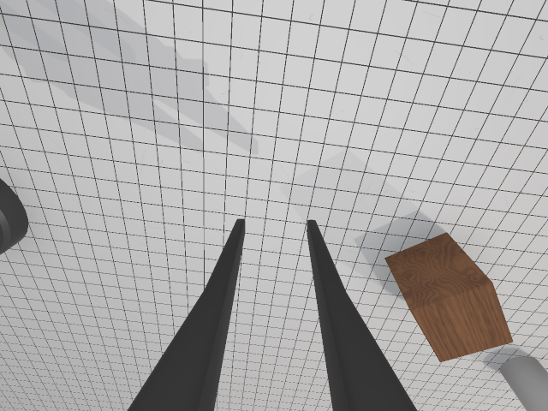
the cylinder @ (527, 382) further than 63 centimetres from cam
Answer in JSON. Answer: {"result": false}
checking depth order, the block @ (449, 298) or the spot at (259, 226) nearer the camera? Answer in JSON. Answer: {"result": "block @ (449, 298)"}
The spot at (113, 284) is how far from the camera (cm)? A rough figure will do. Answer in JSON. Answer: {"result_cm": 27}
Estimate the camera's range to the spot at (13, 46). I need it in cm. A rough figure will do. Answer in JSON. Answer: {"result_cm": 17}
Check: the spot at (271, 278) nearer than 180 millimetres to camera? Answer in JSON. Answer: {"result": false}
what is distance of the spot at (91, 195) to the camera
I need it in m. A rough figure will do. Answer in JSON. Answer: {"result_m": 0.22}
